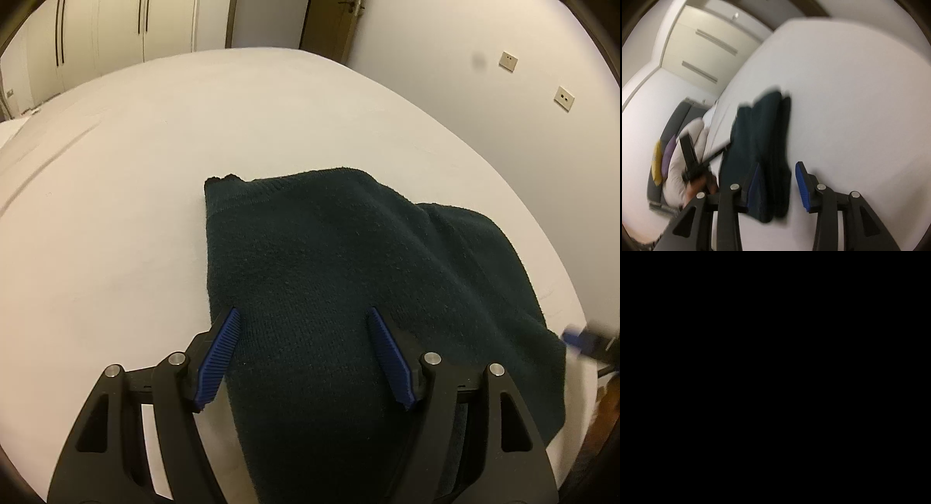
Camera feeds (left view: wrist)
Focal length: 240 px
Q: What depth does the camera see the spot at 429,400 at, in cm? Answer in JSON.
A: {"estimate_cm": 5.7}
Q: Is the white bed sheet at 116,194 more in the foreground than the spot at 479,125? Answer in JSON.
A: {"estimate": true}
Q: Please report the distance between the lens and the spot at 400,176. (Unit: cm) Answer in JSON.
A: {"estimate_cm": 28.6}
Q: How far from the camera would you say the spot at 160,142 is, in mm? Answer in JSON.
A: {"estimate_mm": 251}
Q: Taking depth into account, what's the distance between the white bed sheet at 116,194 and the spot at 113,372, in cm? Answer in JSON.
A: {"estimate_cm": 20.5}
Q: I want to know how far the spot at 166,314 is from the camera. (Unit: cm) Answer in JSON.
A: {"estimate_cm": 13.8}
